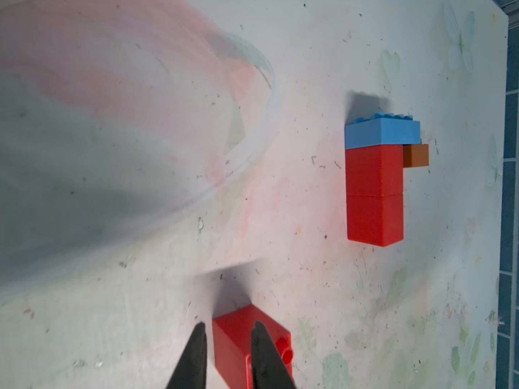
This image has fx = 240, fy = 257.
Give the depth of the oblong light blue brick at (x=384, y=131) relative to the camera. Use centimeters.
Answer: 18.8 cm or so.
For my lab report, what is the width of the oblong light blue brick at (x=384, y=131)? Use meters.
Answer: 0.019 m, roughly.
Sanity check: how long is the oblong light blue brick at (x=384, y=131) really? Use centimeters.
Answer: Roughly 6.7 cm at its longest.
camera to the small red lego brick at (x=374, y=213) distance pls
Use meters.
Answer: The small red lego brick at (x=374, y=213) sits about 0.196 m away.
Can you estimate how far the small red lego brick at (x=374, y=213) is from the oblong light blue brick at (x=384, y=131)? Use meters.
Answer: Roughly 0.061 m in a straight line.
